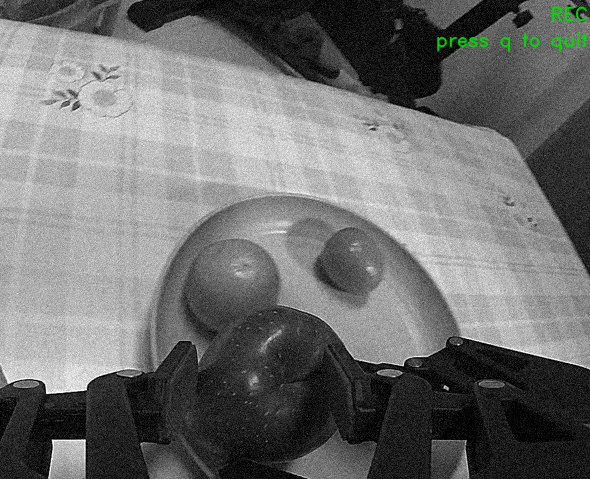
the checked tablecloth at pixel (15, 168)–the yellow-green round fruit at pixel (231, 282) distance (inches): 6
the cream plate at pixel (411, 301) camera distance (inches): 12
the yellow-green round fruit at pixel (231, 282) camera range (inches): 8
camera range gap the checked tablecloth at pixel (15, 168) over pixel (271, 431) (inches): 4
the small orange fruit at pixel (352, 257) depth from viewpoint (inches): 11
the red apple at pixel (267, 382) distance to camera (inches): 6
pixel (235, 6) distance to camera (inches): 50
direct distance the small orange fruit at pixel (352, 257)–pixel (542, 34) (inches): 49
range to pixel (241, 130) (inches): 14
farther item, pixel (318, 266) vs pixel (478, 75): pixel (478, 75)
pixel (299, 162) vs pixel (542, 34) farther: pixel (542, 34)
